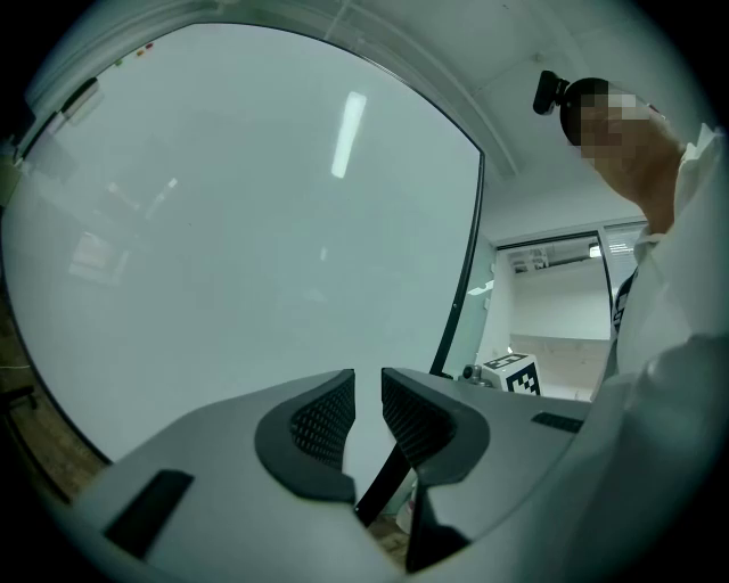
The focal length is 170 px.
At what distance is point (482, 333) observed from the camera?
1.126 meters

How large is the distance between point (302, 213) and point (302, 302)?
0.128 meters

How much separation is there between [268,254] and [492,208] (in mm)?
2135

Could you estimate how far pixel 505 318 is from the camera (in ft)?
7.116

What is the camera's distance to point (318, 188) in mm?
239

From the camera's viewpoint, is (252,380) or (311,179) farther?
(311,179)

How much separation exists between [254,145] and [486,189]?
2.437 m

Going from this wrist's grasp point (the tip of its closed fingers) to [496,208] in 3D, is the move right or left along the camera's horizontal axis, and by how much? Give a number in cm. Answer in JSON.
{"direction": "right", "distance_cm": 135.9}

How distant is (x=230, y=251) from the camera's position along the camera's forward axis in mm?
182

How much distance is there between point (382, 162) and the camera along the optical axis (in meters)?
0.291

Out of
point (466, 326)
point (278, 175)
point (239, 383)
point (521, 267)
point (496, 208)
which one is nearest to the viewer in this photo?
point (239, 383)

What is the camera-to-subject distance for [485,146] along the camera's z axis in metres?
1.354

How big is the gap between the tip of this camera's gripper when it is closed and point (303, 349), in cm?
15.1

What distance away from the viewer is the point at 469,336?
41.91 inches

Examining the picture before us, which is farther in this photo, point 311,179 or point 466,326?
point 466,326

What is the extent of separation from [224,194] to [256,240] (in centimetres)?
8.4

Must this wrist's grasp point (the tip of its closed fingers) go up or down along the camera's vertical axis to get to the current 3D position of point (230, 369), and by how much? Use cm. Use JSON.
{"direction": "down", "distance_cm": 4.9}

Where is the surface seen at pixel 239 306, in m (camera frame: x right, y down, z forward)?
(-0.159, 0.022, 0.186)

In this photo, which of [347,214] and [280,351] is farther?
[347,214]

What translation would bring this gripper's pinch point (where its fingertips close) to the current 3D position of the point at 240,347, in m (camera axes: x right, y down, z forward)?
(-0.168, 0.021, 0.073)

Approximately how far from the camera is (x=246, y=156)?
0.610 ft

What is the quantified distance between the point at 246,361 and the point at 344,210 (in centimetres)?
25.9

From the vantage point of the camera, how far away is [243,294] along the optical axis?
0.189m

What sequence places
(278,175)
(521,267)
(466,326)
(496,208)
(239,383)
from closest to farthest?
(239,383)
(278,175)
(466,326)
(496,208)
(521,267)

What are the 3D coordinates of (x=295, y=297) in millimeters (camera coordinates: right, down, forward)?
(-96, 11, 221)

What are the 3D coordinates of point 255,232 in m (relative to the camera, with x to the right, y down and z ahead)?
(-0.147, -0.075, 0.198)

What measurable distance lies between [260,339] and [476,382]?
11.34 inches
